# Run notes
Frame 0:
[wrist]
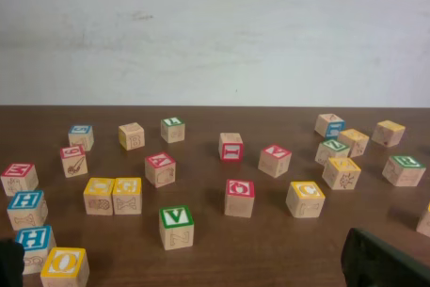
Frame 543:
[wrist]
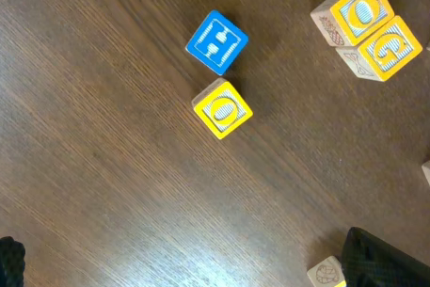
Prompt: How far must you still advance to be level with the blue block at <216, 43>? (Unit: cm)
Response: 13.4 centimeters

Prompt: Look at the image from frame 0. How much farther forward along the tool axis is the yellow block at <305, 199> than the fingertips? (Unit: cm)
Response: 20.8 centimeters

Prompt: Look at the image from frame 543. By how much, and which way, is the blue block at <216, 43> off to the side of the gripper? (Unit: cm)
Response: right 2.7 centimeters

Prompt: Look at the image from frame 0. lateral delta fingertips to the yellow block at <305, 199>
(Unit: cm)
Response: right 14.6 centimeters

